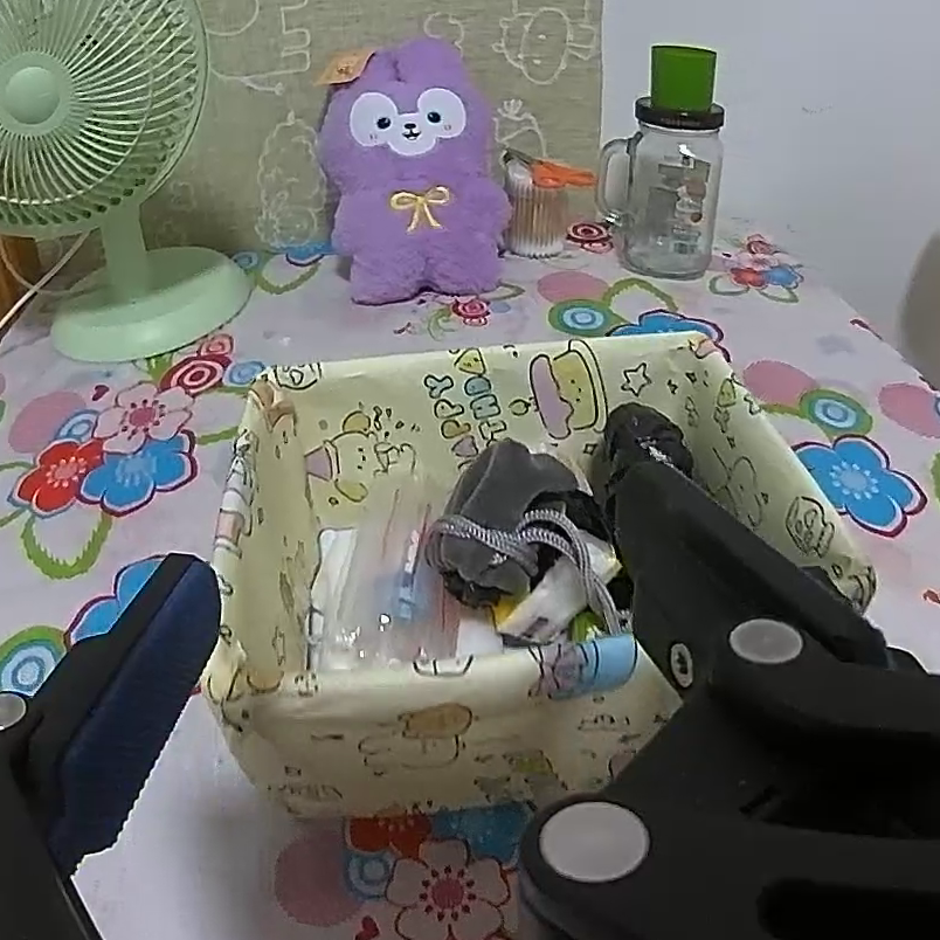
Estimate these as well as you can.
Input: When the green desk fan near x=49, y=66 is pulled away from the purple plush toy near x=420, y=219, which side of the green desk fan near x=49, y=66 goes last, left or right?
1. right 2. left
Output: 1
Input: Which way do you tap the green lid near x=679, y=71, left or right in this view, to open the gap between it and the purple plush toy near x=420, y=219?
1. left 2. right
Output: 2
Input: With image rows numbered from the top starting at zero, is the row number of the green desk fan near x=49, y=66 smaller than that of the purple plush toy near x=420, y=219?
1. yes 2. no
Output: 1
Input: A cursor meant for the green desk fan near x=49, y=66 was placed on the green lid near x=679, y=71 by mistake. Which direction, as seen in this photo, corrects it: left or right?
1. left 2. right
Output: 1
